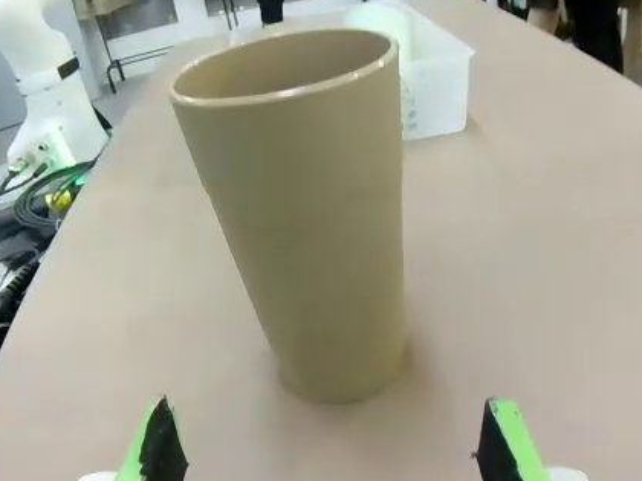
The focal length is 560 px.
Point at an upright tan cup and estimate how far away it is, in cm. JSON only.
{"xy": [298, 197], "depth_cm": 18.4}
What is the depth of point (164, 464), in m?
0.12
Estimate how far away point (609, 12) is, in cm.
169.3
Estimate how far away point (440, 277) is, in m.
0.32
